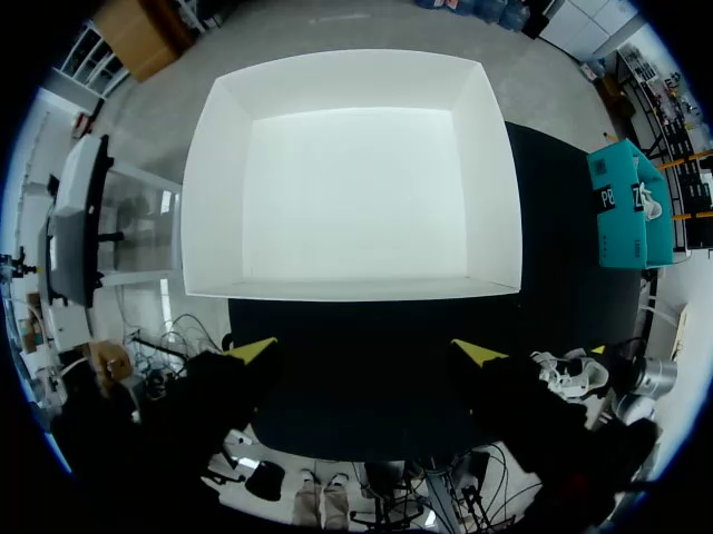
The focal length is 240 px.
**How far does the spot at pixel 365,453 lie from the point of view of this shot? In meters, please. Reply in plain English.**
The spot at pixel 365,453 has a depth from the camera of 0.364 m.

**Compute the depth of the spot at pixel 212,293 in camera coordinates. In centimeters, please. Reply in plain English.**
The spot at pixel 212,293 is at a depth of 22.9 cm.

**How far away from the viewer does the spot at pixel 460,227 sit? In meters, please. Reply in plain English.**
The distance between the lens and the spot at pixel 460,227 is 0.348 m.

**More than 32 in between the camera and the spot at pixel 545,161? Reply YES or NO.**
NO.

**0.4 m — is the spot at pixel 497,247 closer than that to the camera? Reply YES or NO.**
YES.

